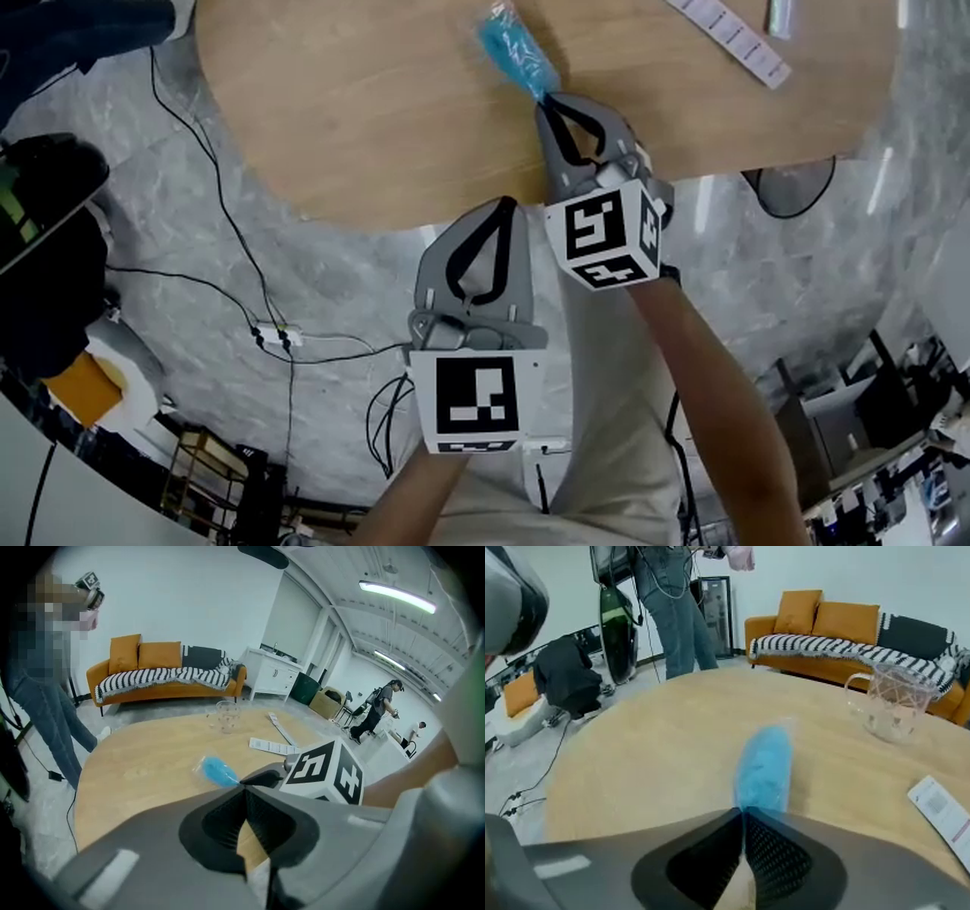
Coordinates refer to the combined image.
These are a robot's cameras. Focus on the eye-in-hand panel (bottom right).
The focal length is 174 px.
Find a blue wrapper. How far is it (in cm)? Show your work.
Pixel: (764, 761)
Edges: (737, 766), (790, 769)
Apparent size = √((790 − 737)² + (769 − 766)²) = 53 px
Physical size ≈ 4.1 cm
Depth = focal length × physical size ÷ apparent size = 174 × 4.1 ÷ 53 = 13.5 cm
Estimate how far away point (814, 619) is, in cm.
136.9
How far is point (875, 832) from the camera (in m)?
0.121
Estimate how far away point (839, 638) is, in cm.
122.6
